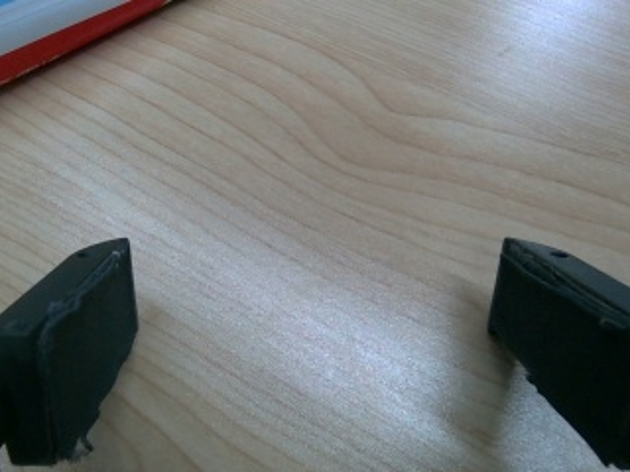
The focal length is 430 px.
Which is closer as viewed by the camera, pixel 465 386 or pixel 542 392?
pixel 542 392

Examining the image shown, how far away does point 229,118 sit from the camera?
0.132 metres

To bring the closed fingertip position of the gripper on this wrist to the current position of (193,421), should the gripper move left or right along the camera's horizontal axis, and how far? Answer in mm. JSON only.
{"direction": "left", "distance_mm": 25}

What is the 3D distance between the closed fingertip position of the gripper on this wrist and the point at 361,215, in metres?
0.020

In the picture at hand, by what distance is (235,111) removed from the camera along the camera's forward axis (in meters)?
0.133

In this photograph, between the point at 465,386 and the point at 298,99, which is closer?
the point at 465,386

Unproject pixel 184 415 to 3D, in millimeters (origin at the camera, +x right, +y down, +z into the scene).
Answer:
(-29, 40, 92)

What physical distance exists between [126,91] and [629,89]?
0.163 m

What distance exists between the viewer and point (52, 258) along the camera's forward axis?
106 millimetres

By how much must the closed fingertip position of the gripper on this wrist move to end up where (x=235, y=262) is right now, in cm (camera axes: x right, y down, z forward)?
(-1.9, 0.0, -0.3)

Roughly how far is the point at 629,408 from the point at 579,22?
15.2cm

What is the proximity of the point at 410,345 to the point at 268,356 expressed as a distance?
3.3 centimetres

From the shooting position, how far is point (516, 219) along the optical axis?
121 millimetres

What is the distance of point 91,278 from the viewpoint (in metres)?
0.068

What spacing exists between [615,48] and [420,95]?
0.074 metres

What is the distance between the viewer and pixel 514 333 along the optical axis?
8.5 centimetres

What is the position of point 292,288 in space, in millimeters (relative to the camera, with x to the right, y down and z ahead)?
(-6, 13, 107)

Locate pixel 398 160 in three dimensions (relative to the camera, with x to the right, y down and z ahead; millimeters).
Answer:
(24, -22, 128)

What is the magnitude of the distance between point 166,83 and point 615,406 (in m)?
0.138

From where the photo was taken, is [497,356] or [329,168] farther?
[329,168]

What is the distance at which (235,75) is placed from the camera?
0.140 meters

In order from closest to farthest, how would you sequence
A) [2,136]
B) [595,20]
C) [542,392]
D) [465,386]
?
1. [542,392]
2. [465,386]
3. [2,136]
4. [595,20]

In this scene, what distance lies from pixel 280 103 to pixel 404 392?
0.092 m

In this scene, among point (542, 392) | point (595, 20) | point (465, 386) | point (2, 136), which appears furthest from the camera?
point (595, 20)

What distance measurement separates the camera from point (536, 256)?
3.19 inches

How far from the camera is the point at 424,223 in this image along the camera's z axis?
0.390 ft

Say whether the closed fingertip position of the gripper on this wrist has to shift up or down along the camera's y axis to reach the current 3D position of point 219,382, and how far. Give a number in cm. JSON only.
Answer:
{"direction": "down", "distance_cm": 2.7}
